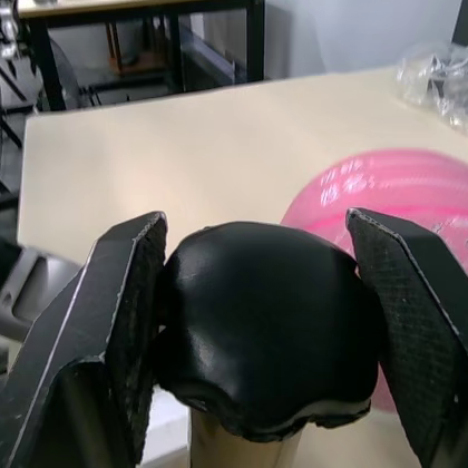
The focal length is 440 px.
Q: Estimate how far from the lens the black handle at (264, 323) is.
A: About 72mm.
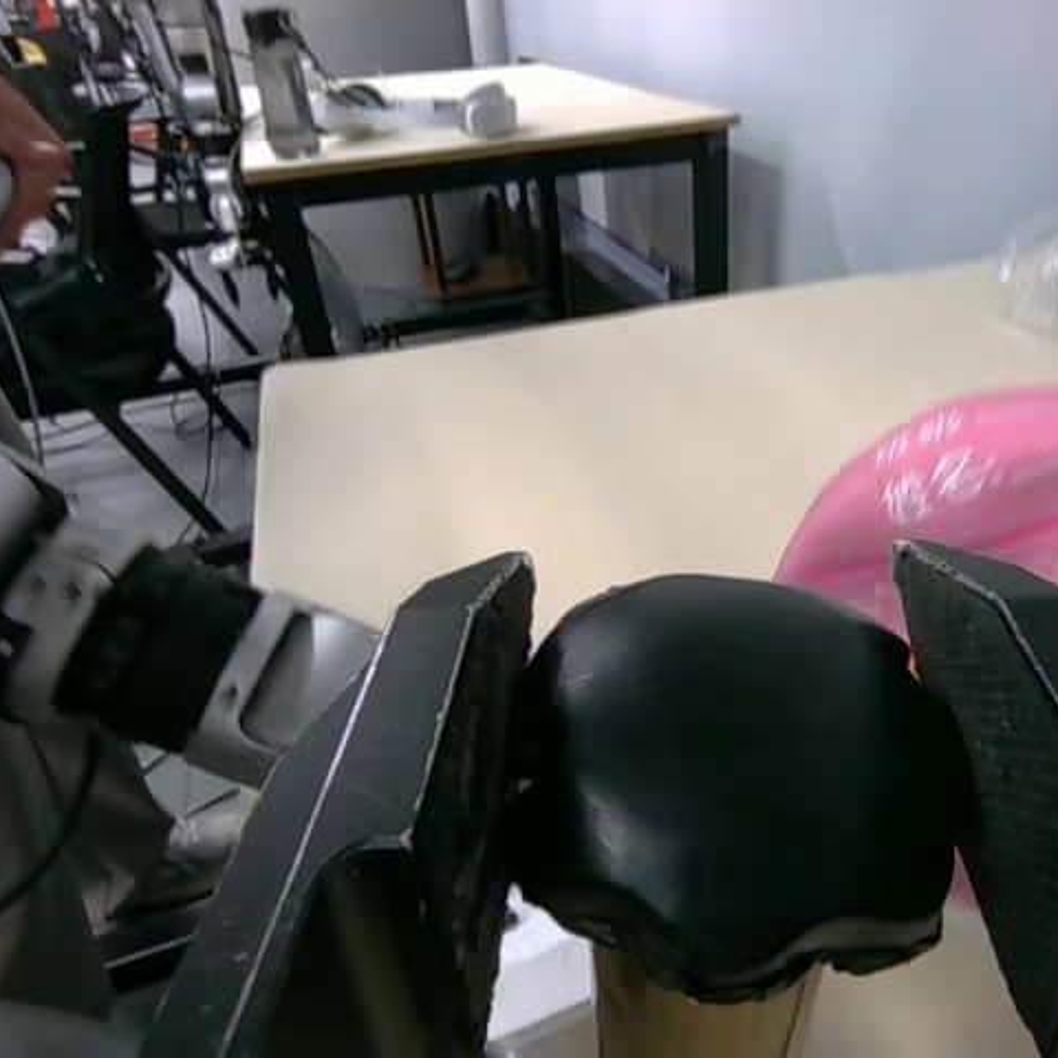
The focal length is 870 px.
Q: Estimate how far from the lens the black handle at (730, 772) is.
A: About 73mm.
